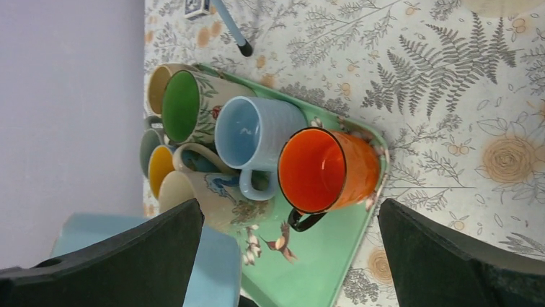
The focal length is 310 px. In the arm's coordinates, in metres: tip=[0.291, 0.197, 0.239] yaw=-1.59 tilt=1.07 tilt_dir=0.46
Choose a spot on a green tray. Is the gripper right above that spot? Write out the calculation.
Green tray: at (293, 288)
Going straight down, the gripper lands at: (435, 187)
Offset right in the picture ≈ -0.194 m
Offset up in the picture ≈ -0.150 m
Picture right, in the arm's axes = (cos(yaw), sin(yaw)) = (cos(-1.59), sin(-1.59)) = (-0.019, -1.000)
Picture up, in the arm's axes = (-sin(yaw), cos(yaw)) = (1.000, -0.019)
Move = offset right × picture right + offset up × picture up = -0.194 × (-0.019, -1.000) + (-0.150) × (1.000, -0.019) = (-0.146, 0.197) m
New position = tip + move = (0.291, 0.197) + (-0.146, 0.197) = (0.145, 0.394) m
Distance to move = √((-0.146)² + 0.197²) = 0.245 m
Lined up (within 0.02 m)? 0.245 ≥ 0.02, so no
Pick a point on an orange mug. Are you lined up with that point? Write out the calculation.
Orange mug: at (327, 163)
Going straight down, the gripper lands at: (435, 187)
Offset right in the picture ≈ -0.124 m
Offset up in the picture ≈ 0.028 m
Picture right, in the arm's axes = (cos(yaw), sin(yaw)) = (cos(-1.59), sin(-1.59)) = (-0.019, -1.000)
Picture up, in the arm's axes = (-sin(yaw), cos(yaw)) = (1.000, -0.019)
Move = offset right × picture right + offset up × picture up = -0.124 × (-0.019, -1.000) + 0.028 × (1.000, -0.019) = (0.030, 0.123) m
New position = tip + move = (0.291, 0.197) + (0.030, 0.123) = (0.321, 0.320) m
Distance to move = √(0.030² + 0.123²) = 0.127 m
Lined up (within 0.02 m)? 0.127 ≥ 0.02, so no
